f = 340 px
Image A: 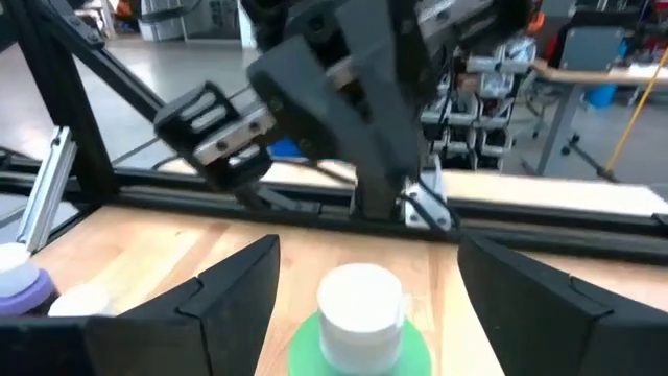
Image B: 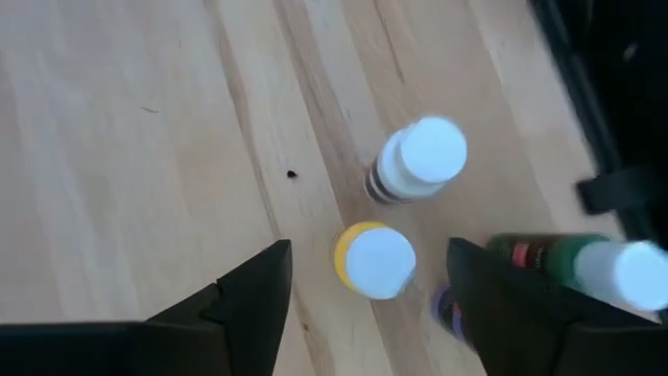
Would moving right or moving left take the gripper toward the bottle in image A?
left
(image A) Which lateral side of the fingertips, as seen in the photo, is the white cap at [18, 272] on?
left
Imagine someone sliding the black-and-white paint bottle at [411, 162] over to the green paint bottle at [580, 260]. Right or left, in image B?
right
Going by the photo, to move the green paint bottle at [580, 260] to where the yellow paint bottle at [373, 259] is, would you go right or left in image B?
left
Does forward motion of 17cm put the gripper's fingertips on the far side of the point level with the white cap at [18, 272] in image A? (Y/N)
Y
